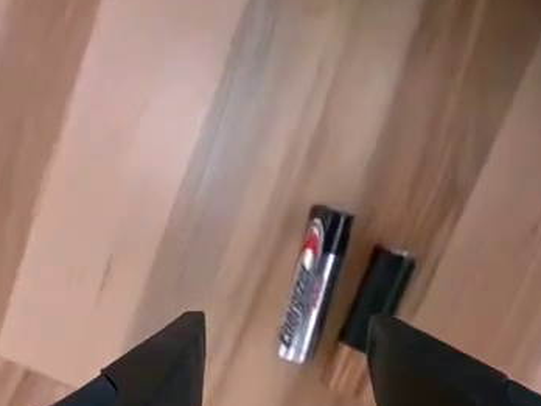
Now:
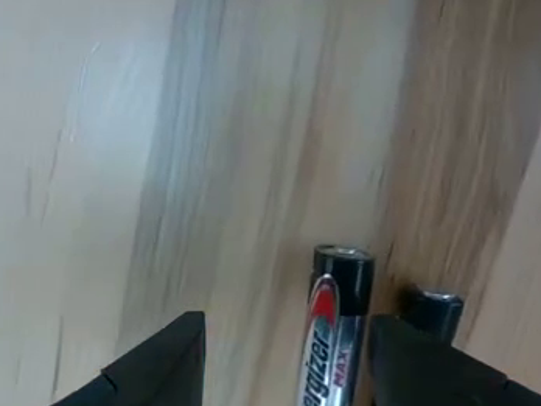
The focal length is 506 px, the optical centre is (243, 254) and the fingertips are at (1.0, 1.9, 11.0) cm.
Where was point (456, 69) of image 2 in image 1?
[435, 92]
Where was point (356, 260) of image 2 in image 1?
[341, 213]
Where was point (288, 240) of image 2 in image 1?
[294, 196]
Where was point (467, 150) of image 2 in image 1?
[436, 152]
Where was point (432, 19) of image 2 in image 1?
[422, 54]
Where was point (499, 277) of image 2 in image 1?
[452, 250]
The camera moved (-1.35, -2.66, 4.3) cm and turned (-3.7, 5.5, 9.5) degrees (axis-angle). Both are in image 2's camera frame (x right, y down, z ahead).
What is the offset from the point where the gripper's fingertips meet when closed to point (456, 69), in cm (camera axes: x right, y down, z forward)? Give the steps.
In image 1: (435, 92)
Lens distortion: small
Corrected for the turn = (435, 92) rotated by (3.7, -5.5, -9.5) degrees = (354, 35)
Parallax in x = 354 - 456 = -102 px
Pixels from centre = 354 - 243 = 111 px
Depth = (focal length * move right - pixels from centre * move ahead) / parallax = (506 * (-1.35) - 111 * 4.3) / (-102) = (-683.1 - 477.3) / (-102) = -1160.4 / (-102) = 11.4 cm
Right of the camera = (x - centre x) * depth / focal length = (456 - 243) * 11.4 / 506 = 4.8 cm
Down from the camera = (y - centre y) * depth / focal length = (69 - 254) * 11.4 / 506 = -4.2 cm
Offset = (right, down, depth) - fingertips = (4.8, -4.2, 11.4) - (1.0, 1.9, 11.0) = (3.8, -6.1, 0.4) cm
Between the fingers? no
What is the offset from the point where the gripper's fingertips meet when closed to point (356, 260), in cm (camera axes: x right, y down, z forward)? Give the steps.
In image 1: (341, 213)
Lens distortion: small
Corrected for the turn = (341, 213) rotated by (3.7, -5.5, -9.5) degrees = (281, 169)
Parallax in y = 169 - 260 = -91 px
Pixels from centre = 169 - 254 = -85 px
Depth = (focal length * move down - pixels from centre * move ahead) / parallax = (506 * (-2.66) - (-85) * 4.3) / (-91) = (-1345.96 - (-365.5)) / (-91) = -980.46 / (-91) = 10.8 cm
Right of the camera = (x - centre x) * depth / focal length = (356 - 243) * 10.8 / 506 = 2.4 cm
Down from the camera = (y - centre y) * depth / focal length = (260 - 254) * 10.8 / 506 = 0.1 cm
Offset = (right, down, depth) - fingertips = (2.4, 0.1, 10.8) - (1.0, 1.9, 11.0) = (1.4, -1.8, -0.2) cm
Between the fingers? maybe
